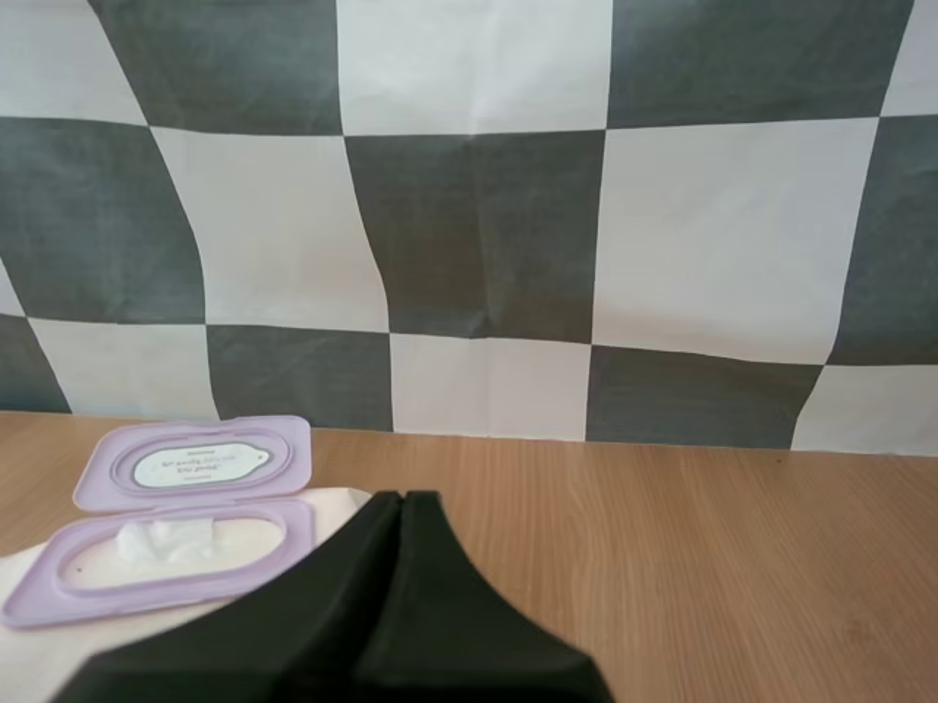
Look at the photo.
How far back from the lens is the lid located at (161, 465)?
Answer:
29.8 centimetres.
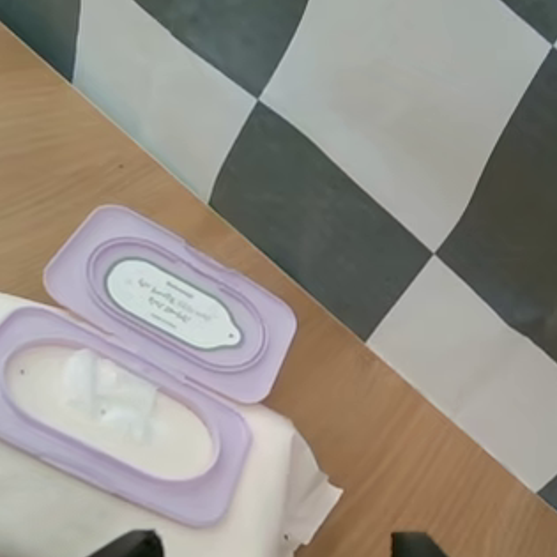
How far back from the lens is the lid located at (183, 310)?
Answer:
32.2 centimetres.
